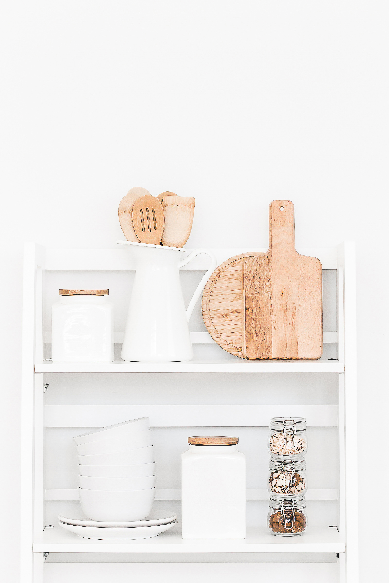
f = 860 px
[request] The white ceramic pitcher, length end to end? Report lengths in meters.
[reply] roughly 0.25 m
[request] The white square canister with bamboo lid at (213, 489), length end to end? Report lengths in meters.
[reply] roughly 0.22 m
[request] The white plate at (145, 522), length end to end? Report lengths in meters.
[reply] roughly 0.25 m
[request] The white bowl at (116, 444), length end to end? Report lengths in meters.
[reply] roughly 0.16 m
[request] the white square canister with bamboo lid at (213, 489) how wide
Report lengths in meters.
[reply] roughly 0.13 m
